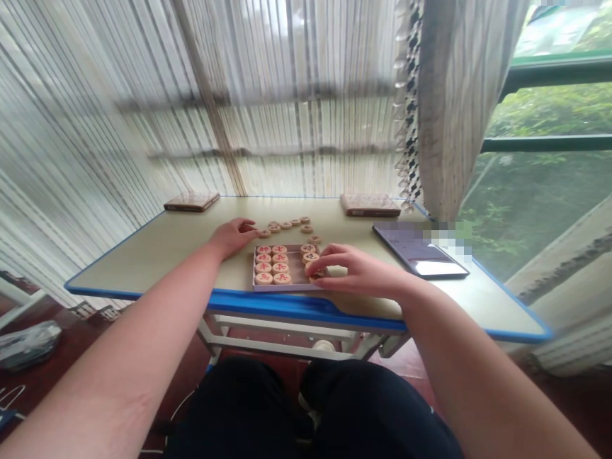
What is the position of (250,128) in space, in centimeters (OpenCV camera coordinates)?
(-12.7, -29.7, 47.0)

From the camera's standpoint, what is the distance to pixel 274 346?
75.3 cm

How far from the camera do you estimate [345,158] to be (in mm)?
564

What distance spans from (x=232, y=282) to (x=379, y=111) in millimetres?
520

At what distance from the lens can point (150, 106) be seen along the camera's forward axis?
42.3cm

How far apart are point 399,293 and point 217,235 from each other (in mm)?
281

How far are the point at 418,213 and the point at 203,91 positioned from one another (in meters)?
0.59

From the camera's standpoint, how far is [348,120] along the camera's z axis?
19.14 inches

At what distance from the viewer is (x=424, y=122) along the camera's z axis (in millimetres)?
407

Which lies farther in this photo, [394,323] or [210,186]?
[210,186]

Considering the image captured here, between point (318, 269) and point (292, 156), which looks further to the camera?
point (292, 156)

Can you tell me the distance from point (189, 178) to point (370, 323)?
24.41 inches

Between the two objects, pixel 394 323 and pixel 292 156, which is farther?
pixel 292 156

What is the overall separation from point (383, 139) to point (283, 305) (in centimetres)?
50.2

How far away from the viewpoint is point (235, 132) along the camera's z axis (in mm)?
502

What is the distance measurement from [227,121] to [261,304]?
515 millimetres

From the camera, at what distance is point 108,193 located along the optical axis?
1.648ft

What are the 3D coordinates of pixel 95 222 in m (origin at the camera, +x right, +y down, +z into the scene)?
(-0.659, -0.031, 0.569)

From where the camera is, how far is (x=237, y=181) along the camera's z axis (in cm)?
61.1

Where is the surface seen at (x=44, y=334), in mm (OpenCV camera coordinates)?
(-1221, 657, 807)

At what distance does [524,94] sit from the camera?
9.622 ft
